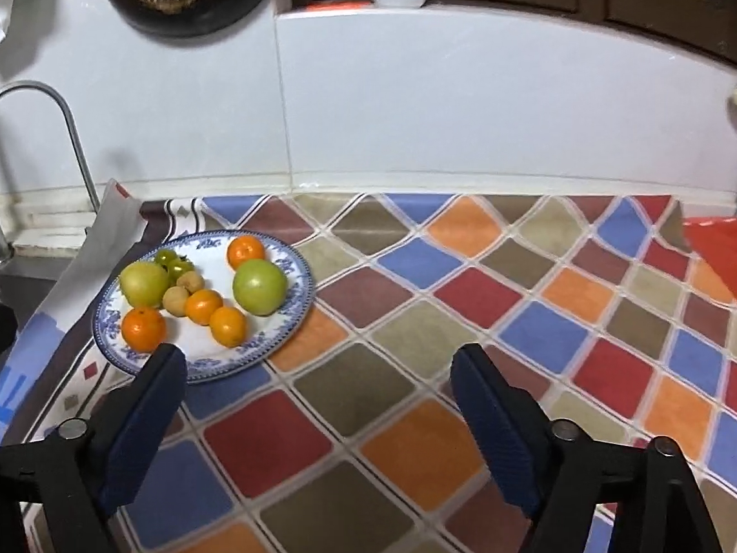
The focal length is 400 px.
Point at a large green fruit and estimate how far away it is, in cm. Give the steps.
Position in the image: (261, 286)
Opposite edges: (235, 271), (282, 302)
Apparent span = √((282 - 235)² + (302 - 271)²) = 56 px
Actual span ≈ 4.8 cm
Depth = focal length · actual span / apparent span = 400 · 4.8 / 56 = 34.3 cm
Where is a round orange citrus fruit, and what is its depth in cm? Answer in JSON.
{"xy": [142, 326], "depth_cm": 30.1}
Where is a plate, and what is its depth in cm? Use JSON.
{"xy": [210, 361], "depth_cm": 29.5}
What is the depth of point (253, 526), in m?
0.188
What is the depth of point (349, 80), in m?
0.401
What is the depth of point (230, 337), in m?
0.304
